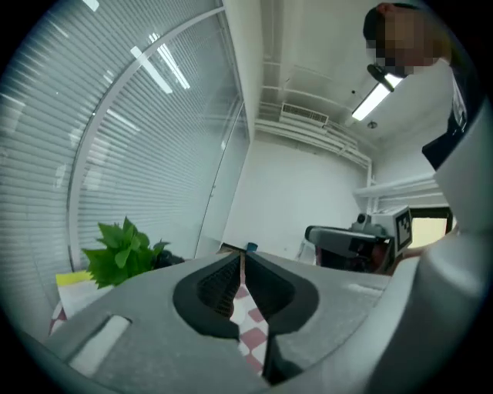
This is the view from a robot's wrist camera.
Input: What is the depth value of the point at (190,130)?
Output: 681 mm
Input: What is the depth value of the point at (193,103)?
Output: 592 mm
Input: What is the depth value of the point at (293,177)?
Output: 2521 mm
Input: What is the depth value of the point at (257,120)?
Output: 2211 mm
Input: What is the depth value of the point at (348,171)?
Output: 2378 mm
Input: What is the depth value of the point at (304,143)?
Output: 2572 mm
